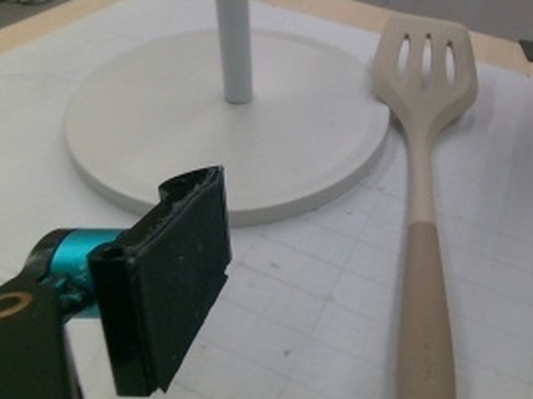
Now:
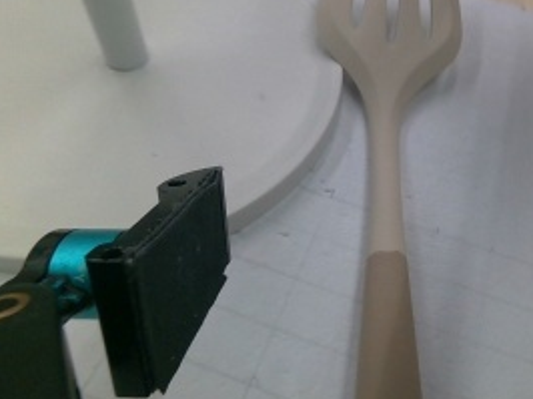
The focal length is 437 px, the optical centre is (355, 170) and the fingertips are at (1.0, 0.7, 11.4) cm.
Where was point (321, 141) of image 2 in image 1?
[374, 154]
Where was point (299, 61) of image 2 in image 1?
[358, 103]
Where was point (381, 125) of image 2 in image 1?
[418, 146]
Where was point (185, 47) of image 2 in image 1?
[278, 91]
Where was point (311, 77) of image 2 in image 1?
[367, 113]
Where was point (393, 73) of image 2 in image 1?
[427, 112]
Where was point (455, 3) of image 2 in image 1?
[473, 66]
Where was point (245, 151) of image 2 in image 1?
[318, 159]
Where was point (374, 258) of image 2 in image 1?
[414, 227]
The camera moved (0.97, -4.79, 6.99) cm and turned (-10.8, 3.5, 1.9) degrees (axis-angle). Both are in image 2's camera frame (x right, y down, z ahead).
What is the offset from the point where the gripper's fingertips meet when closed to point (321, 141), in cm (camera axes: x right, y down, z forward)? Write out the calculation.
Match in image 1: (374, 154)
Lens distortion: small
Corrected for the turn = (374, 154) rotated by (10.8, -3.5, -1.9) degrees = (345, 70)
Shift in y = 70 - 141 = -71 px
Pixels from centre = 70 - 170 = -100 px
Depth = (focal length * move down - pixels from centre * move ahead) / shift = (437 * (-4.79) - (-100) * 6.99) / (-71) = (-2093.23 - (-699)) / (-71) = -1394.23 / (-71) = 19.6 cm
Right of the camera = (x - centre x) * depth / focal length = (321 - 355) * 19.6 / 437 = -1.5 cm
Down from the camera = (y - centre y) * depth / focal length = (141 - 170) * 19.6 / 437 = -1.3 cm
Offset = (right, down, depth) - fingertips = (-1.5, -1.3, 19.6) - (1.0, 0.7, 11.4) = (-2.5, -2.0, 8.2) cm
Is that point where the fingertips would close? no
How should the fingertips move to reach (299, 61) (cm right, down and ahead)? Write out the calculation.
Match in image 1: (358, 103)
Lens distortion: small
Corrected for the turn = (358, 103) rotated by (10.8, -3.5, -1.9) degrees = (327, 15)
Shift in y = 15 - 61 = -46 px
Pixels from centre = 15 - 170 = -155 px
Depth = (focal length * move down - pixels from centre * move ahead) / shift = (437 * (-4.79) - (-155) * 6.99) / (-46) = (-2093.23 - (-1083.45)) / (-46) = -1009.78 / (-46) = 22.0 cm
Right of the camera = (x - centre x) * depth / focal length = (299 - 355) * 22.0 / 437 = -2.8 cm
Down from the camera = (y - centre y) * depth / focal length = (61 - 170) * 22.0 / 437 = -5.5 cm
Offset = (right, down, depth) - fingertips = (-2.8, -5.5, 22.0) - (1.0, 0.7, 11.4) = (-3.8, -6.2, 10.6) cm
Is that point where the fingertips would close? no
